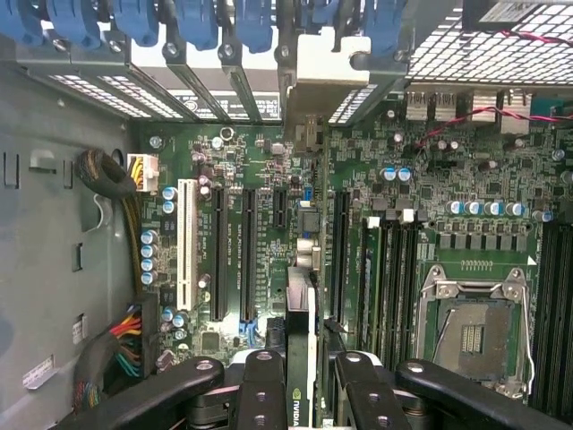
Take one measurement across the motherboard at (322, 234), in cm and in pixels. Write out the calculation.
Actual size ≈ 27.5 cm
Edge pixels: (143, 215), (541, 259)
Apparent size = √((541 − 143)² + (259 − 215)²) = 400 px
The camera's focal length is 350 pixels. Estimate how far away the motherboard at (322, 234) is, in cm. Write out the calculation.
Depth = focal length × actual size ÷ apparent size = 350 × 27.5 ÷ 400 = 24.1 cm
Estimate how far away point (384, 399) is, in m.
0.084
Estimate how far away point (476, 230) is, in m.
0.239
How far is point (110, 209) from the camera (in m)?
0.202
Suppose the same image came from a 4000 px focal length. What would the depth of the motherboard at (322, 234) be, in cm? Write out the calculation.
Depth = focal length × actual size ÷ apparent size = 4000 × 27.5 ÷ 400 = 275.0 cm
